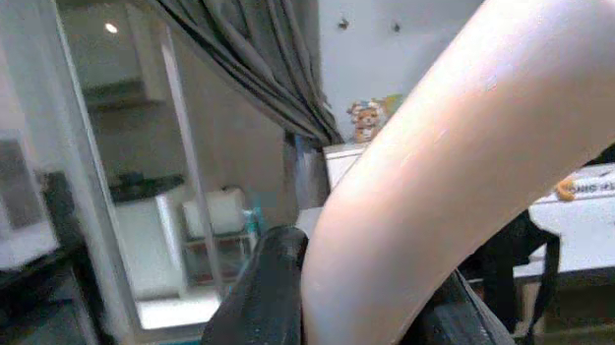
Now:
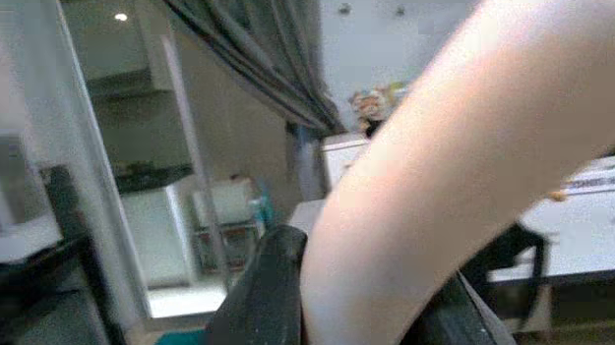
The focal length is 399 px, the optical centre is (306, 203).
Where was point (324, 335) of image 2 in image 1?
moved
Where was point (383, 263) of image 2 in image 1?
moved
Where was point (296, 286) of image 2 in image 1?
on the gripper
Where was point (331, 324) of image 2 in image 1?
moved
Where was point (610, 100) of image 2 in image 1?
on the gripper
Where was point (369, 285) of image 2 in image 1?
moved
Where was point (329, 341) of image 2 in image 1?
moved
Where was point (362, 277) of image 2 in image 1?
moved
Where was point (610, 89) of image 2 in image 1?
on the gripper
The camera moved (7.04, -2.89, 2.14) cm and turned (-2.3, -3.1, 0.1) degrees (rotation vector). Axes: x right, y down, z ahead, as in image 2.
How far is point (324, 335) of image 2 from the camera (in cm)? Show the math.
Same point in image 1: it moved, so can't triangulate
Depth ≈ 6.2 cm
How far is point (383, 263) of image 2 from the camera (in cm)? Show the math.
Same point in image 1: it moved, so can't triangulate
Depth ≈ 5.9 cm
